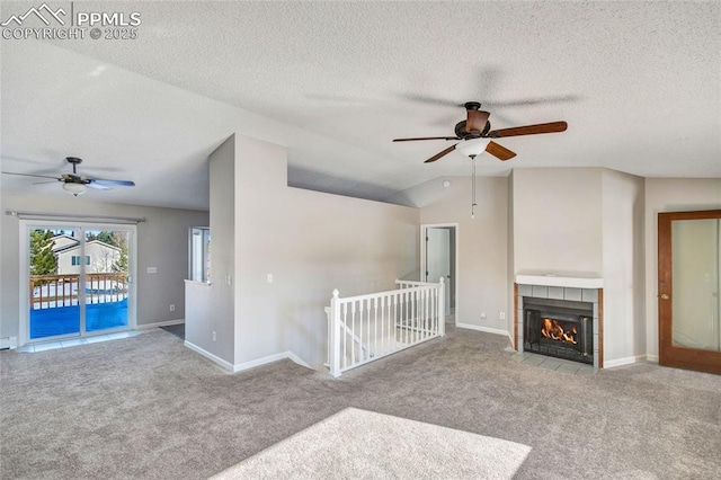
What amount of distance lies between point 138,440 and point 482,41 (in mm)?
3640

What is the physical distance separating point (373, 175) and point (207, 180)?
281 centimetres

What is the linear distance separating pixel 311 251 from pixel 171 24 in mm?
3363

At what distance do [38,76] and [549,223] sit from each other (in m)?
5.74

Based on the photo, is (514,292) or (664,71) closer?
(664,71)

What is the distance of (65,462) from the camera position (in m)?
2.31

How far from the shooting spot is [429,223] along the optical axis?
7086 millimetres

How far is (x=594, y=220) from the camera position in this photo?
4504 millimetres

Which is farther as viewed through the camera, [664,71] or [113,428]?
[113,428]

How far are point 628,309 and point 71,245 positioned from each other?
8.71 m

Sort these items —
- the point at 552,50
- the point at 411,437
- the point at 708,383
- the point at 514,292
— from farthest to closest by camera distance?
the point at 514,292, the point at 708,383, the point at 411,437, the point at 552,50

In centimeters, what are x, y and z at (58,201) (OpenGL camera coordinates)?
(-492, 63, -552)

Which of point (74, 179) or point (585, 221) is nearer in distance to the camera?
point (74, 179)

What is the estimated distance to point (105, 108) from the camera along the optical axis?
125 inches

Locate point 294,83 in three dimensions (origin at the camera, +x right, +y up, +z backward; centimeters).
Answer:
(-55, 129, -280)

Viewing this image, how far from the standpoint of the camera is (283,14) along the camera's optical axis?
1.88m

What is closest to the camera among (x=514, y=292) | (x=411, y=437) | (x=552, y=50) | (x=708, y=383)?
(x=552, y=50)

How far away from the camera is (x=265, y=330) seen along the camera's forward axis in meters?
4.34

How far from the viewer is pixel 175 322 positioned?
684 centimetres

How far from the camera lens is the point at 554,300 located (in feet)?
15.4

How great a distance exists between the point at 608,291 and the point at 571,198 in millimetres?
1311

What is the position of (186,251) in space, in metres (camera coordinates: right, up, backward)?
(-3.61, -0.25, -7.04)

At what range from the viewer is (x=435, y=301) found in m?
6.00
